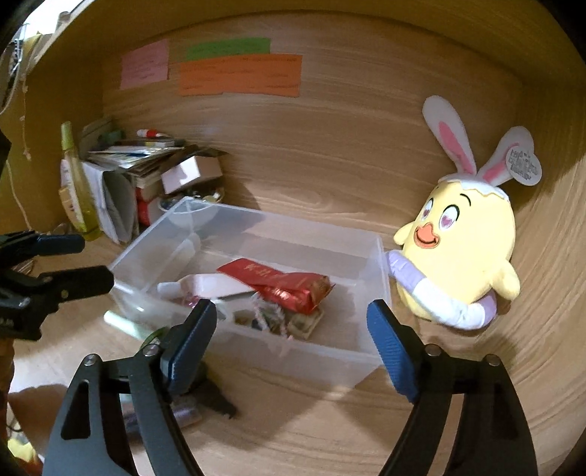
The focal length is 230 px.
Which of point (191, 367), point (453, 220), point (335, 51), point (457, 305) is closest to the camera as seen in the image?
point (191, 367)

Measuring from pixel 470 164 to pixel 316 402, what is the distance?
0.312m

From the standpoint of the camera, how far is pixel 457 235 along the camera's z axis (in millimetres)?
185

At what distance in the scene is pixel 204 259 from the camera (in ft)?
1.002

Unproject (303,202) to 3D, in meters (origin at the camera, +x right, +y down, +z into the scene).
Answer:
(0.017, -0.056, 0.363)

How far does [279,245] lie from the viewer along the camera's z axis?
297mm

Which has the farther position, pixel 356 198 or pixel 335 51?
pixel 356 198

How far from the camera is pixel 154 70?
0.924 ft

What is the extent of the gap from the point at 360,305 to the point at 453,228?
0.460 ft

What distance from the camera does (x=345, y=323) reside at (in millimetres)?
244

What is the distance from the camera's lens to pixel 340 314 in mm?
256

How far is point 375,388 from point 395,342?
153mm

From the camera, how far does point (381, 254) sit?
0.768 feet

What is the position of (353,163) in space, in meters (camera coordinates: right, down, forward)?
(0.086, -0.105, 0.308)

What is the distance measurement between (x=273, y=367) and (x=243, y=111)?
33.3 centimetres

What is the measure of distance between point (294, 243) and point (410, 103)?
24.4 centimetres

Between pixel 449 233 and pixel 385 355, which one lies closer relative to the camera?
pixel 385 355

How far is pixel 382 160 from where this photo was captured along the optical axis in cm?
29.3

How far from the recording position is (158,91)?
306 mm

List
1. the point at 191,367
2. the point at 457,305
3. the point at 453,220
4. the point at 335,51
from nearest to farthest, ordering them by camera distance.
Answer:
the point at 191,367
the point at 457,305
the point at 453,220
the point at 335,51

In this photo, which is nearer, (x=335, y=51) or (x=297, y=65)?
(x=335, y=51)

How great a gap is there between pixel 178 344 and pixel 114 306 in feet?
0.770

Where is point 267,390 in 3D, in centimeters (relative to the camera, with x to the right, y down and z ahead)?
(-2.3, 13.8, 17.5)
